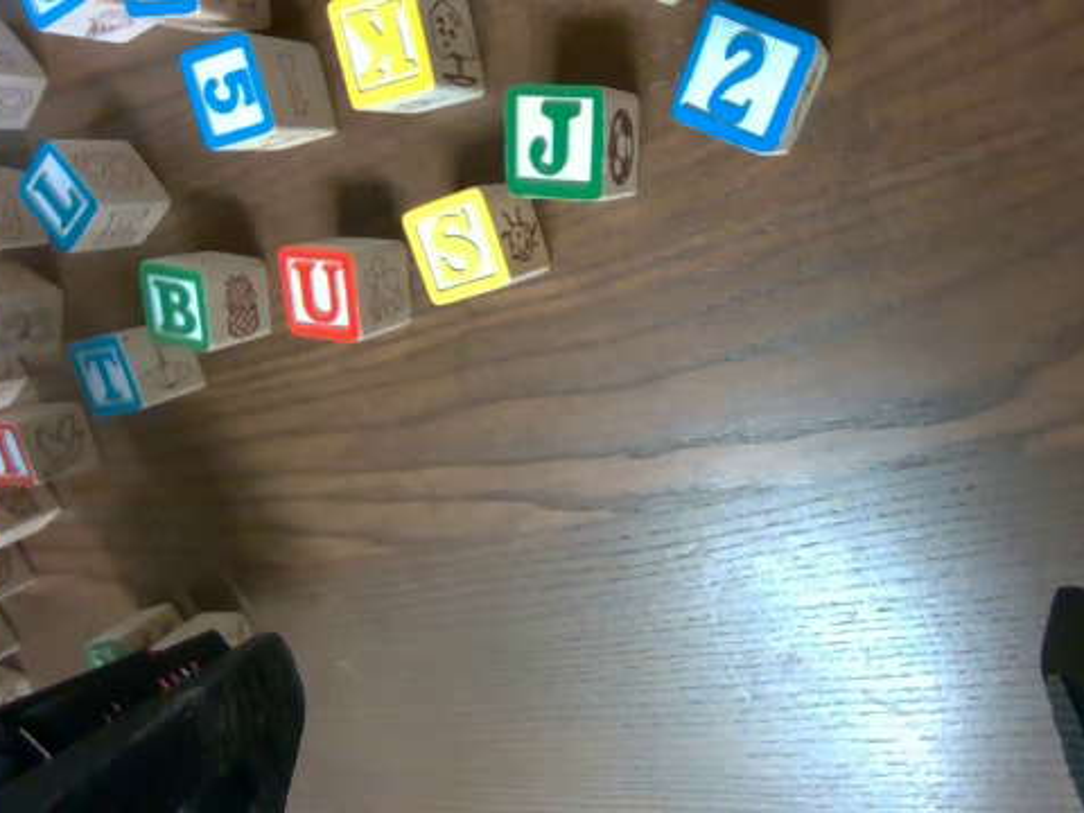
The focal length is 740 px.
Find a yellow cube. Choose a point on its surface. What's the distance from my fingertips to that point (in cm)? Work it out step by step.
Where the fingertips would meet: pixel (643, 672), depth ≈ 9.5 cm
Yellow cube: pixel (409, 57), depth ≈ 20.8 cm
Forward = object depth - fingertip depth = 20.8 - 9.5 = 11.3 cm
Right of the fingertips ≈ -6.7 cm
Down from the fingertips ≈ -13.3 cm
Total distance = √(forward² + right² + down²) = √(11.3² + (-6.7)² + (-13.3)²) = 18.7 cm
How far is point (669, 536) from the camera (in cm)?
26.6
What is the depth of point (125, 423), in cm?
33.7
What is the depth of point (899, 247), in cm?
21.2
